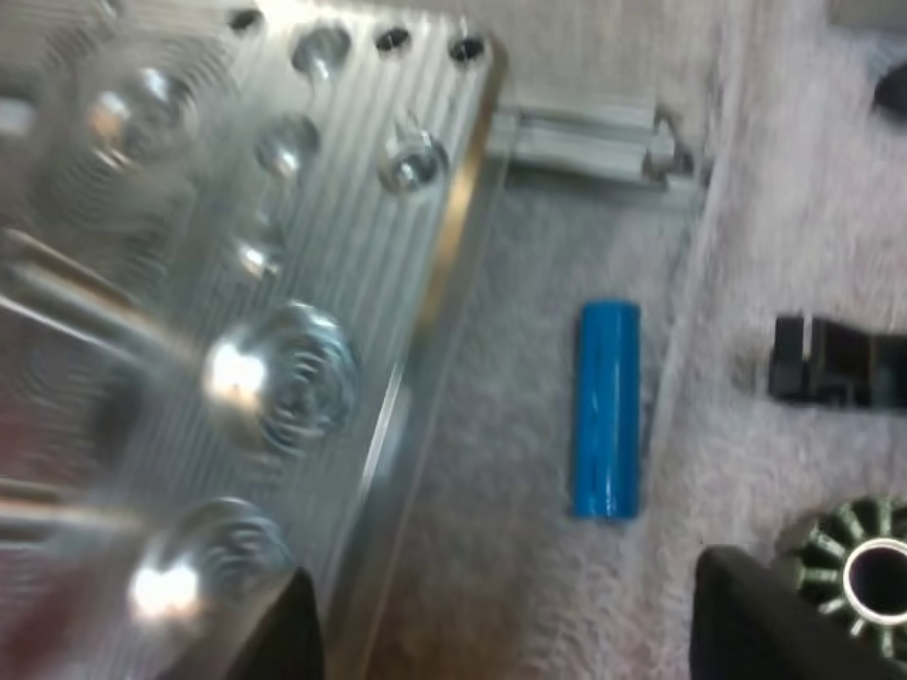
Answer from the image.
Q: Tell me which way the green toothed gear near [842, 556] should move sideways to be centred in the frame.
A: left
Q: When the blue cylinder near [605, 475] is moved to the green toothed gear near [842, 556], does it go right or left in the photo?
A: right
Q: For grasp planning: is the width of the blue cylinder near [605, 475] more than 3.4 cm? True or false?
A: false
